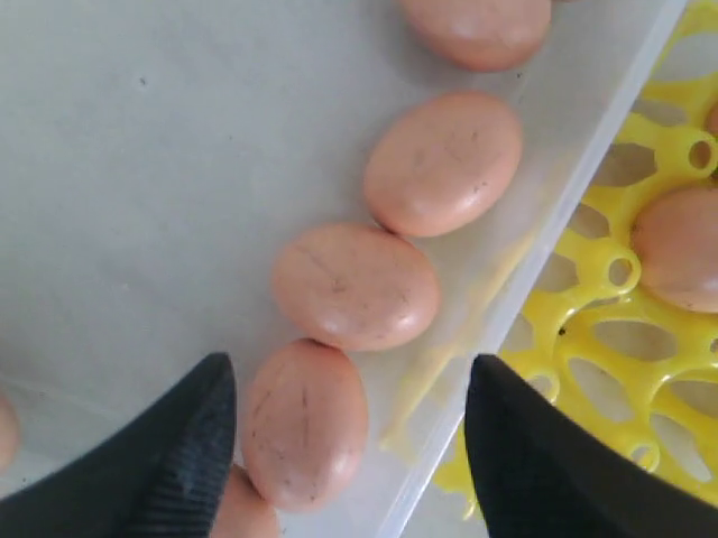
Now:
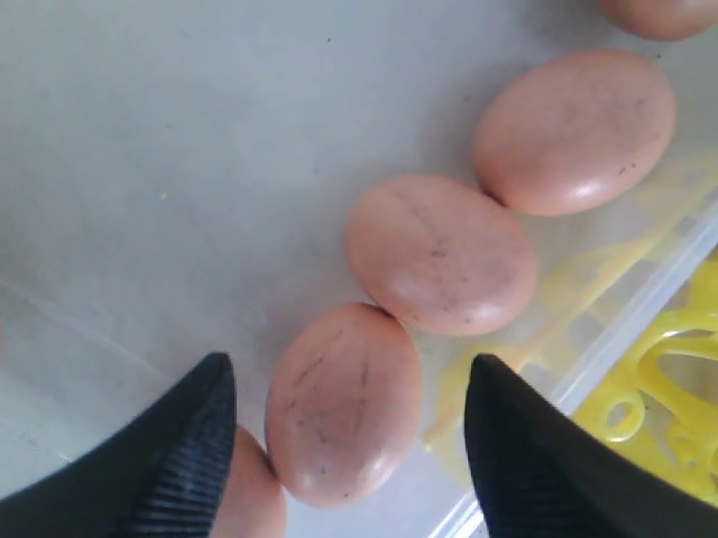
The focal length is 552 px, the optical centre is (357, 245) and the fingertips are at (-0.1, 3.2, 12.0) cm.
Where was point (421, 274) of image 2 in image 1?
[329, 308]
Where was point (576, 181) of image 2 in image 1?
[441, 206]
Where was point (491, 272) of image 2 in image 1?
[387, 294]
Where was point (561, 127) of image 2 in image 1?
[415, 168]
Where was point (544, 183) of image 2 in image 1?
[417, 213]
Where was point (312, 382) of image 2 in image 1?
[265, 413]
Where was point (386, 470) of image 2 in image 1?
[347, 471]
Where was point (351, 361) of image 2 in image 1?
[293, 389]
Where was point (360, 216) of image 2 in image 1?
[277, 272]
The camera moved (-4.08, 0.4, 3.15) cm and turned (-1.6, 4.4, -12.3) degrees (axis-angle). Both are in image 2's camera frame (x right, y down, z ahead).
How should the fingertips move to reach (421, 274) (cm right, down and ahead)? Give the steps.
Match in image 1: (329, 308)
Lens distortion: small
With the camera's turn undone = (329, 308) rotated by (1.6, -4.4, 12.3) degrees = (275, 281)
Shift in x = 275 - 421 = -146 px
Pixels from centre = 275 - 357 = -82 px
Depth = (focal length · move right - pixels from centre · move ahead) / shift = (552 · (-4.08) - (-82) · 3.15) / (-146) = (-2252.16 - (-258.3)) / (-146) = -1993.86 / (-146) = 13.7 cm
Right of the camera = (x - centre x) · depth / focal length = (421 - 357) · 13.7 / 552 = 1.6 cm
Down from the camera = (y - centre y) · depth / focal length = (274 - 245) · 13.7 / 552 = 0.7 cm
Offset = (right, down, depth) - fingertips = (1.6, 0.7, 13.7) - (-0.1, 3.2, 12.0) = (1.7, -2.5, 1.7) cm
Between the fingers? no
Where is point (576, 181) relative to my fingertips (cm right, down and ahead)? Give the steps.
Match in image 1: (441, 206)
Lens distortion: small
With the camera's turn undone = (441, 206) rotated by (1.6, -4.4, 12.3) degrees = (406, 205)
Shift in x = 406 - 576 = -170 px
Pixels from centre = 406 - 357 = 49 px
Depth = (focal length · move right - pixels from centre · move ahead) / shift = (552 · (-4.08) - 49 · 3.15) / (-170) = (-2252.16 - 154.35) / (-170) = -2406.51 / (-170) = 14.2 cm
Right of the camera = (x - centre x) · depth / focal length = (576 - 357) · 14.2 / 552 = 5.6 cm
Down from the camera = (y - centre y) · depth / focal length = (181 - 245) · 14.2 / 552 = -1.6 cm
Offset = (right, down, depth) - fingertips = (5.6, -1.6, 14.2) - (-0.1, 3.2, 12.0) = (5.7, -4.8, 2.2) cm
Between the fingers? no
